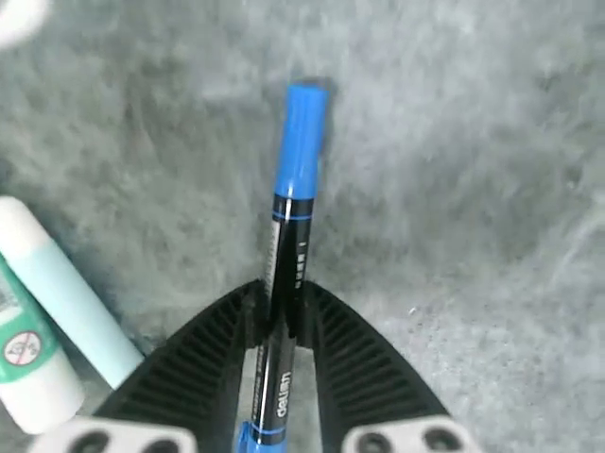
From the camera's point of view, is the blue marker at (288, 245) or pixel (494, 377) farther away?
Pixel (494, 377)

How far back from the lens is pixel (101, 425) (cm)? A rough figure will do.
7 cm

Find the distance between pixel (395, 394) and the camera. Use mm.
89 mm

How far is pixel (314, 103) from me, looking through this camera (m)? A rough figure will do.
0.10 m

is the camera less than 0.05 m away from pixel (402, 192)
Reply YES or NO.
NO

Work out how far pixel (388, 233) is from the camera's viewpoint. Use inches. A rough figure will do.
5 in

